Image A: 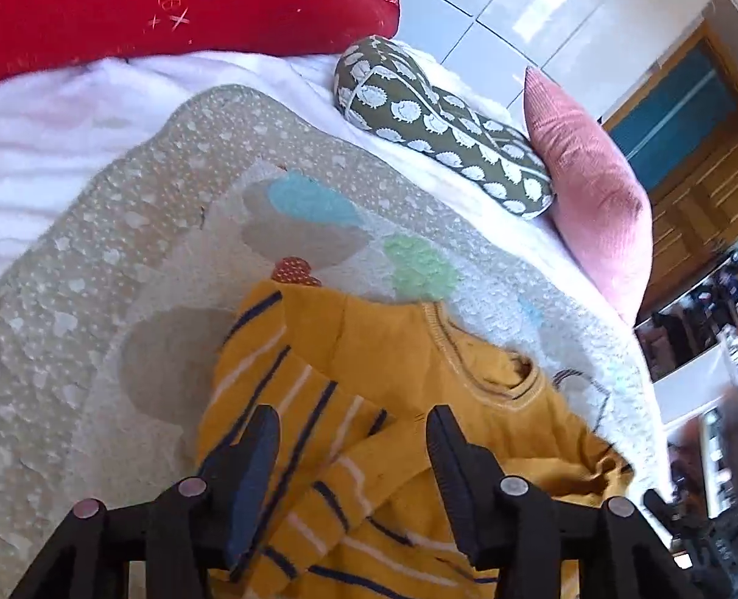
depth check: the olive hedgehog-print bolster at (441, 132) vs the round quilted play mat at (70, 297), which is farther The olive hedgehog-print bolster.
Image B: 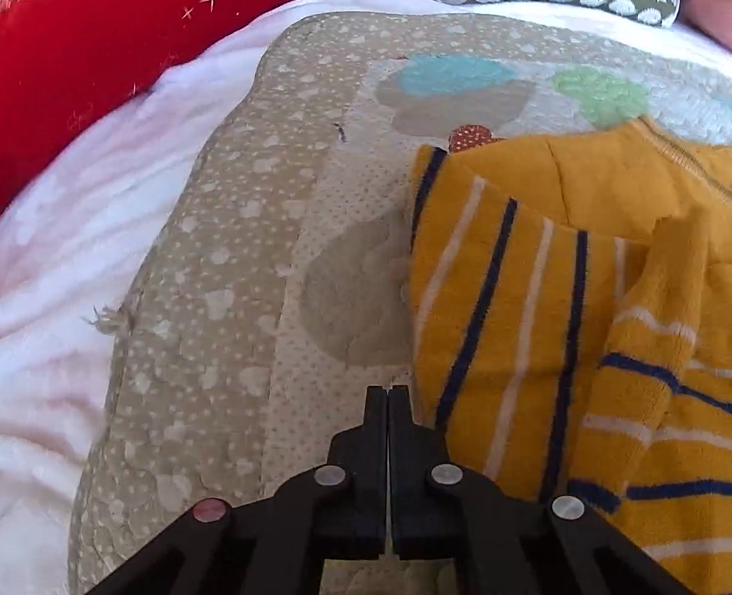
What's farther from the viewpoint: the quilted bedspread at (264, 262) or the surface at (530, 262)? The quilted bedspread at (264, 262).
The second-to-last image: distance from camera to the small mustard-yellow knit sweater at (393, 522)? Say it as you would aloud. Nineteen centimetres.
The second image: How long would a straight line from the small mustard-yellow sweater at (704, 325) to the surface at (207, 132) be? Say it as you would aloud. Thirty-five centimetres.
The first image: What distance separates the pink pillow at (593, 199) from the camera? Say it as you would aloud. Forty-six centimetres.
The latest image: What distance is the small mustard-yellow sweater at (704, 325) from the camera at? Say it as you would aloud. Twelve centimetres.
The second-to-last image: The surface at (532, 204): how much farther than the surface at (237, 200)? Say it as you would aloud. Twenty-eight centimetres.
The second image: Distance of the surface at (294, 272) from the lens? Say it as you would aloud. Nineteen centimetres.
